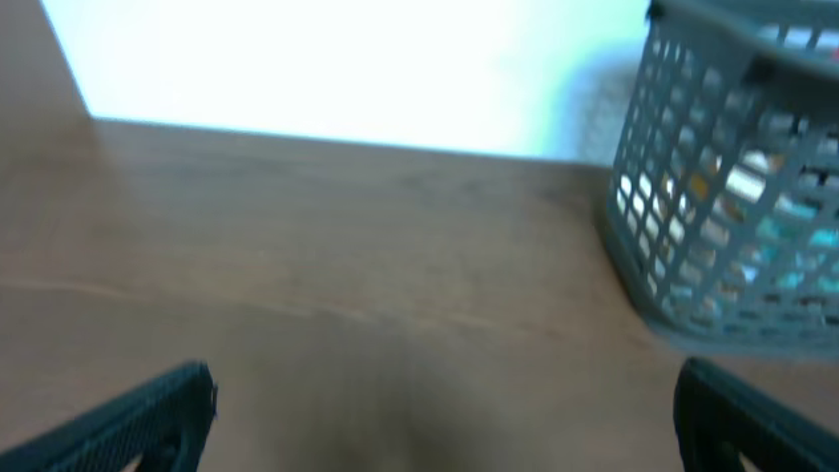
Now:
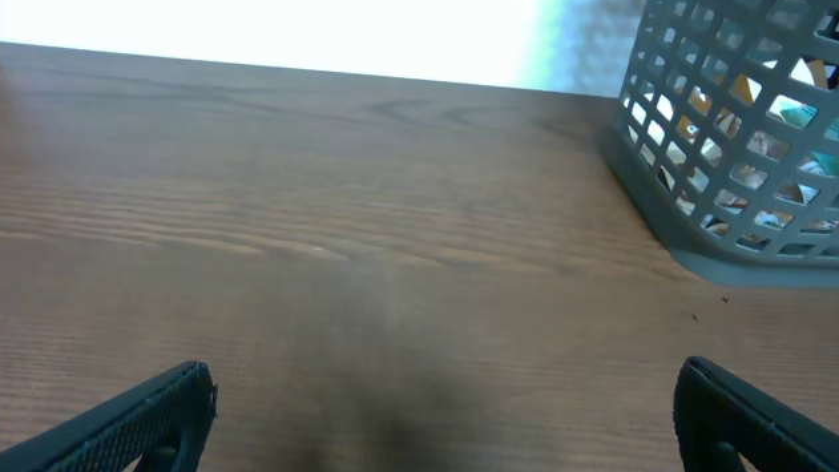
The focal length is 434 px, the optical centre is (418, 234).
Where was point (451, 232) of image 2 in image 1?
[461, 298]
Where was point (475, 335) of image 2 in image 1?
[474, 388]
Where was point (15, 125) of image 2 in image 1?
[122, 196]
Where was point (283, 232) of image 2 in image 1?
[329, 295]
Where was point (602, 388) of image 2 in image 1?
[571, 436]
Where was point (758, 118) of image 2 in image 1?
[694, 232]
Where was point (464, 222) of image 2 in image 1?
[472, 290]
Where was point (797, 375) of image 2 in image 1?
hidden
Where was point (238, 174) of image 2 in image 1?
[293, 243]
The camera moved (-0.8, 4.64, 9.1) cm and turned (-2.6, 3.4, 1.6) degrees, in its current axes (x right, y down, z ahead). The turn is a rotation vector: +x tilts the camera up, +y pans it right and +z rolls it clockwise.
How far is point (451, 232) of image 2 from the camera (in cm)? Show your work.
Match in image 1: (461, 298)
Lens distortion: small
Corrected for the turn = (461, 298) rotated by (2.6, -3.4, -1.6) degrees = (436, 277)
Disparity in y = 277 - 232 = 45 px
Pixels from centre = 277 - 234 = 43 px
Depth = (focal length * move down - pixels from centre * move ahead) / disparity = (434 * 4.64 - 43 * 9.1) / 45 = (2013.76 - 391.3) / 45 = 1622.46 / 45 = 36.1 cm
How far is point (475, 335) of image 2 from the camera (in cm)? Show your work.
Match in image 1: (474, 388)
Lens distortion: small
Corrected for the turn = (474, 388) rotated by (2.6, -3.4, -1.6) degrees = (451, 364)
Disparity in y = 364 - 335 = 29 px
Pixels from centre = 364 - 234 = 130 px
Depth = (focal length * move down - pixels from centre * move ahead) / disparity = (434 * 4.64 - 130 * 9.1) / 29 = (2013.76 - 1183) / 29 = 830.76 / 29 = 28.6 cm
